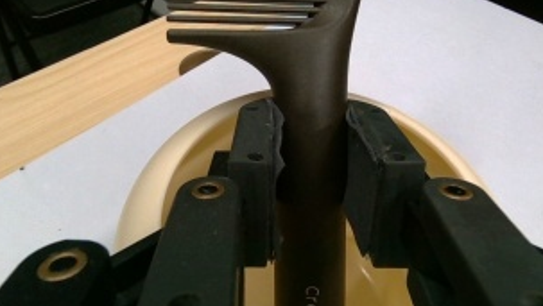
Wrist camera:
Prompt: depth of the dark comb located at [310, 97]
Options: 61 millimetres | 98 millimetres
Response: 98 millimetres

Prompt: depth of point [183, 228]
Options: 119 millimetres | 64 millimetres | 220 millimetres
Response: 64 millimetres

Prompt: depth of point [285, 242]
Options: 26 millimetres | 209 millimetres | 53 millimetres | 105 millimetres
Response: 105 millimetres

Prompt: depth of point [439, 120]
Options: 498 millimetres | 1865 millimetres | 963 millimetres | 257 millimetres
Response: 257 millimetres

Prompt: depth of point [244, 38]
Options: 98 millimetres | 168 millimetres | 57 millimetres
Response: 98 millimetres

